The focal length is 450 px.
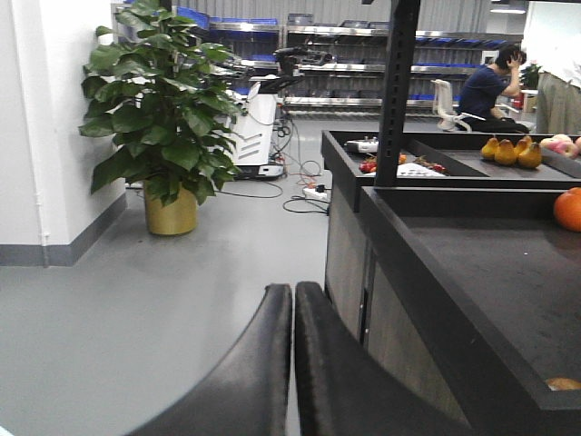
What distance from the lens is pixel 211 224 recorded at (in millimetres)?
2858

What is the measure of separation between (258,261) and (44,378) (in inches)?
45.13

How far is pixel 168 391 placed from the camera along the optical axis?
1460 millimetres

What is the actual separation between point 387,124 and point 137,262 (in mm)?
1655

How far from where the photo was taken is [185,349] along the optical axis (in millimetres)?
1669

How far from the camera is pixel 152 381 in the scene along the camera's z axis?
1.502 meters

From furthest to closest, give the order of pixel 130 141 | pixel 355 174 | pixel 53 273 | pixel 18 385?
pixel 130 141
pixel 53 273
pixel 18 385
pixel 355 174

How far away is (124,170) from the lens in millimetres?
2412

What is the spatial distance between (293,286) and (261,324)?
6.859 feet

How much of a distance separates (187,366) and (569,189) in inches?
51.64

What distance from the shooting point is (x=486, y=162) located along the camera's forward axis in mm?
1672

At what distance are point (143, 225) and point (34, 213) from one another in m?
0.696

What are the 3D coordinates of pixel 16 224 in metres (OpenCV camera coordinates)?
(-1.313, 0.103, 2.180)

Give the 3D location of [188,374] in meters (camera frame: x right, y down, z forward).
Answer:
(-0.343, 0.586, 1.539)

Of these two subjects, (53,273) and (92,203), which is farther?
(92,203)

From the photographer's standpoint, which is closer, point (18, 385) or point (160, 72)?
point (18, 385)

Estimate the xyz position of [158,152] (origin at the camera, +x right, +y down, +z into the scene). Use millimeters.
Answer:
(-708, -278, 2436)

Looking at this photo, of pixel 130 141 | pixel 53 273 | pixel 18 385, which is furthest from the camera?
pixel 130 141

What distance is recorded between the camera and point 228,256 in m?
2.435

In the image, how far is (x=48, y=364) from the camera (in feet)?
5.082

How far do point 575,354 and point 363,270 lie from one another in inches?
28.17

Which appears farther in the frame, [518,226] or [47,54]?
[47,54]

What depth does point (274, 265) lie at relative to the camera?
7.761ft
